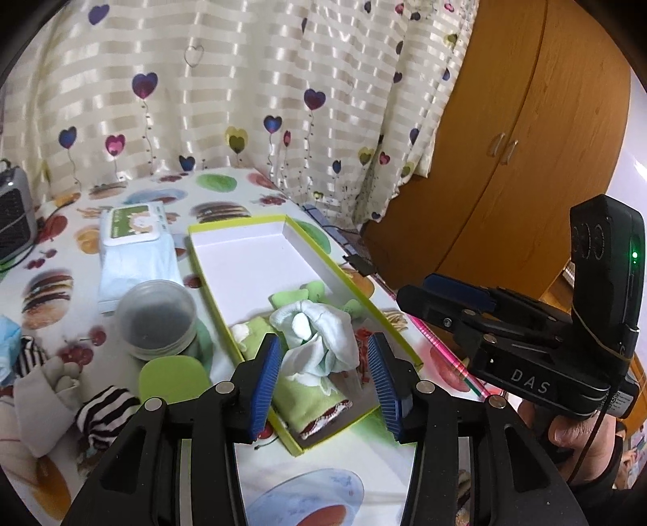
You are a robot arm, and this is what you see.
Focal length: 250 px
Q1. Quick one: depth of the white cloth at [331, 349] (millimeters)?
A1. I'd estimate 185 millimeters.

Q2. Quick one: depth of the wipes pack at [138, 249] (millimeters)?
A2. I'd estimate 186 millimeters.

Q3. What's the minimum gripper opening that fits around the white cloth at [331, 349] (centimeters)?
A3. roughly 5.3 centimeters

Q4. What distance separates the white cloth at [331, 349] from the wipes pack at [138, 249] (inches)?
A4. About 7.8 inches apart.

